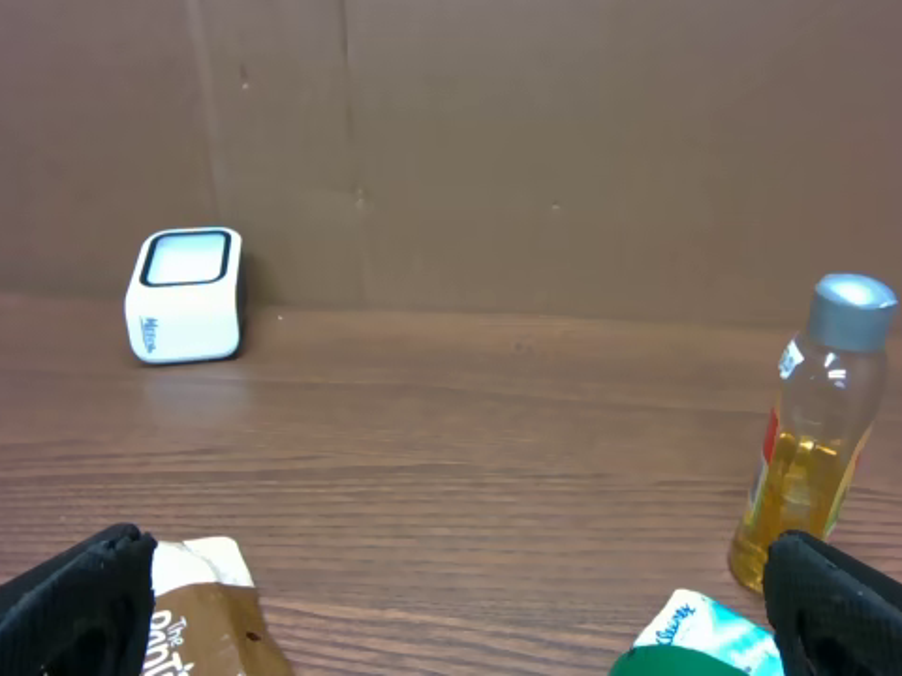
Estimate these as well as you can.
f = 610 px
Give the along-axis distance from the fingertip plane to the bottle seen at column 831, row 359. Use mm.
Around 165 mm to go.
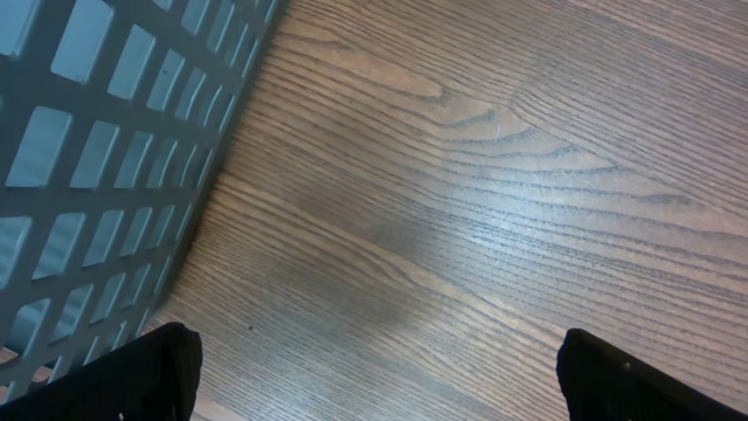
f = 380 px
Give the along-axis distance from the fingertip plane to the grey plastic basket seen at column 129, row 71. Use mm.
Around 76 mm to go.
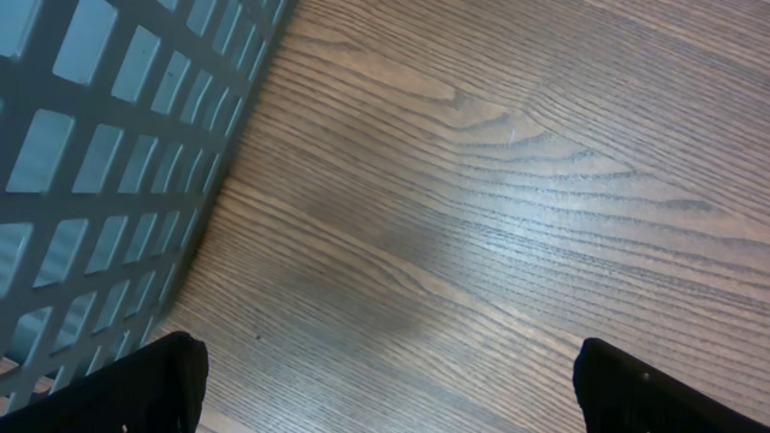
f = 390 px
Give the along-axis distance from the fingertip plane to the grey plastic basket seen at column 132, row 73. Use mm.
Around 75 mm to go.
